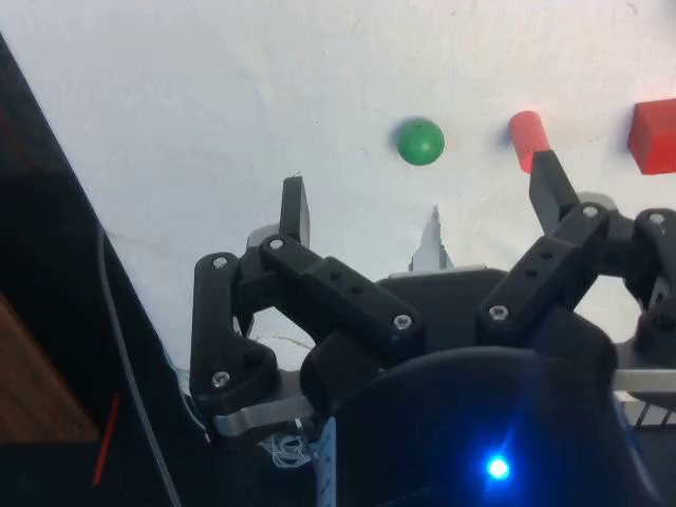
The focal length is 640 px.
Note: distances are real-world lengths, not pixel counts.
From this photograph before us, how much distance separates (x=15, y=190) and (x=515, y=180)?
126.9 cm

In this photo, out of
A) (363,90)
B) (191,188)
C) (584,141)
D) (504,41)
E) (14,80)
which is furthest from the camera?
(14,80)

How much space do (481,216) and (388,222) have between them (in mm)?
102

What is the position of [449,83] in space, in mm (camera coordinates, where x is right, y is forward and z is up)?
(99, 586, 164)

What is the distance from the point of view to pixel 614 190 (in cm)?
67.6

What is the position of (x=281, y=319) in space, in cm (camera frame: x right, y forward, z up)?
(-7.7, 84.6, -7.2)

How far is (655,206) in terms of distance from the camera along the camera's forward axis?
692 millimetres

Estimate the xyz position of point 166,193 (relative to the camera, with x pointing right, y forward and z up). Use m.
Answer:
(-0.185, 0.688, 0.076)

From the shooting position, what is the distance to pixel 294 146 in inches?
25.19

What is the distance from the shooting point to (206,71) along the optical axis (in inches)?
22.85

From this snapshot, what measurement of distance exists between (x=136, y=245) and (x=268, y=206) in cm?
17.0

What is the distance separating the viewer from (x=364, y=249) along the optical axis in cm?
74.7

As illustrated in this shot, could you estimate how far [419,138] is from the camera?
588 millimetres

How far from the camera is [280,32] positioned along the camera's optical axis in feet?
1.811

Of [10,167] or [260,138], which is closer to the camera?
[260,138]

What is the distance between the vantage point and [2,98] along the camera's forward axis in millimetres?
1375

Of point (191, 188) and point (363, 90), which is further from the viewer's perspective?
point (191, 188)

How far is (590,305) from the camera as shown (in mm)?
815

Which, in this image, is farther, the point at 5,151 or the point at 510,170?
the point at 5,151

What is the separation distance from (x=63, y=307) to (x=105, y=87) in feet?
3.589

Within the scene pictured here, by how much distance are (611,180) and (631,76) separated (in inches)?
4.72

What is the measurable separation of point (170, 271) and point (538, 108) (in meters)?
0.456

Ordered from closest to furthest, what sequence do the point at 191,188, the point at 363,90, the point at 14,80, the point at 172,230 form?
1. the point at 363,90
2. the point at 191,188
3. the point at 172,230
4. the point at 14,80
